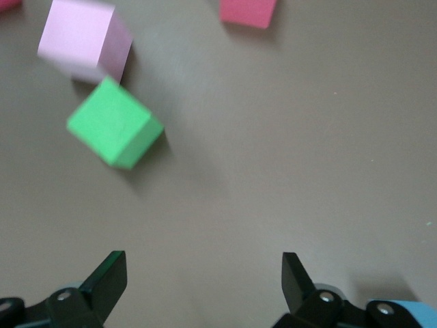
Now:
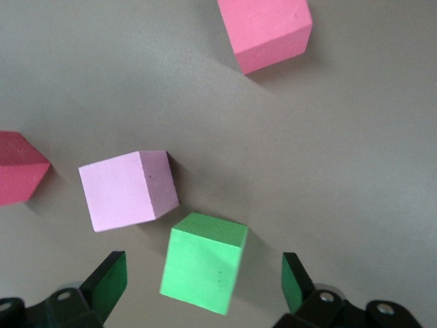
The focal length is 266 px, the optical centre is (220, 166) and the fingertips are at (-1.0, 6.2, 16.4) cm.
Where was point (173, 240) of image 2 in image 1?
[101, 89]
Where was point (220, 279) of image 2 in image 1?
[121, 133]
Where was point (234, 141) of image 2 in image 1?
[189, 61]
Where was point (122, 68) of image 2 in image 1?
out of view
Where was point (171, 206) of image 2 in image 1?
[113, 75]
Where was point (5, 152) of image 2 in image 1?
out of view
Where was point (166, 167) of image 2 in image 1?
[126, 48]
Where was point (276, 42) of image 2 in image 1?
out of view
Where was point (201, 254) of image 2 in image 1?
[117, 108]
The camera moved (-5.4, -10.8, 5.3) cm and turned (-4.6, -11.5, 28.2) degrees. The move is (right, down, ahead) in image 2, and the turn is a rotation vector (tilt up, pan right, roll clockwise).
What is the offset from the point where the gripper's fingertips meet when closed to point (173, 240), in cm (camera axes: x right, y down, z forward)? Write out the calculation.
Same point in image 1: (101, 89)
Lens distortion: small
Without the rotation = (101, 89) rotated by (4.6, 11.5, -28.2) degrees = (132, 123)
Disparity in y = 123 - 240 = -117 px
Pixels from centre = 123 - 166 = -43 px
Depth = (focal length * move down - pixels from centre * move ahead) / disparity = (266 * (-10.8) - (-43) * 5.3) / (-117) = (-2872.8 - (-227.9)) / (-117) = -2644.9 / (-117) = 22.6 cm
Right of the camera = (x - centre x) * depth / focal length = (173 - 220) * 22.6 / 266 = -4.0 cm
Down from the camera = (y - centre y) * depth / focal length = (240 - 166) * 22.6 / 266 = 6.3 cm
Offset = (right, down, depth) - fingertips = (-4.0, 6.3, 22.6) - (-1.0, 6.2, 16.4) = (-3.0, 0.1, 6.2) cm
Would closing now pinch that exact spot? no
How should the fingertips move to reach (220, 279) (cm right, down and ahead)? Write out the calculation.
Same point in image 1: (121, 133)
Lens distortion: small
Without the rotation = (121, 133) rotated by (4.6, 11.5, -28.2) degrees = (167, 150)
Disparity in y = 150 - 279 = -129 px
Pixels from centre = 150 - 166 = -16 px
Depth = (focal length * move down - pixels from centre * move ahead) / disparity = (266 * (-10.8) - (-16) * 5.3) / (-129) = (-2872.8 - (-84.8)) / (-129) = -2788 / (-129) = 21.6 cm
Right of the camera = (x - centre x) * depth / focal length = (220 - 220) * 21.6 / 266 = 0.0 cm
Down from the camera = (y - centre y) * depth / focal length = (279 - 166) * 21.6 / 266 = 9.2 cm
Offset = (right, down, depth) - fingertips = (0.0, 9.2, 21.6) - (-1.0, 6.2, 16.4) = (1.0, 3.0, 5.2) cm
Would closing now pinch that exact spot? no
